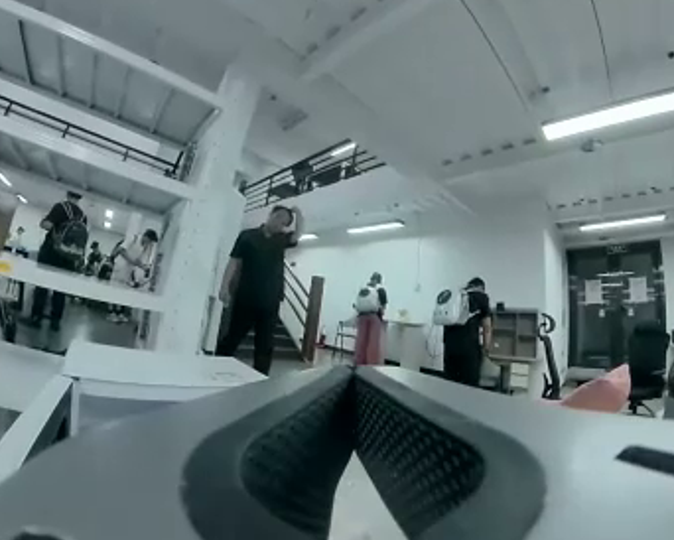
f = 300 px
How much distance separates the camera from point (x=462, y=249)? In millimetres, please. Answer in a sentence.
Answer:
The range from the camera to point (x=462, y=249) is 4070 mm.
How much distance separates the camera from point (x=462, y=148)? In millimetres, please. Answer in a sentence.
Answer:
The range from the camera to point (x=462, y=148) is 2765 mm.
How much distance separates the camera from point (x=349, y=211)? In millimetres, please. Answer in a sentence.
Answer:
The range from the camera to point (x=349, y=211) is 5059 mm.
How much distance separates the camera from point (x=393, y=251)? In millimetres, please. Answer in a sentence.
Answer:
The range from the camera to point (x=393, y=251) is 4807 mm.
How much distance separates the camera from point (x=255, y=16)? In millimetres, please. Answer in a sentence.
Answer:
The range from the camera to point (x=255, y=16) is 1535 mm.
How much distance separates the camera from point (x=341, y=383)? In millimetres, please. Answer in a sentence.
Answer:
The range from the camera to point (x=341, y=383) is 103 mm.
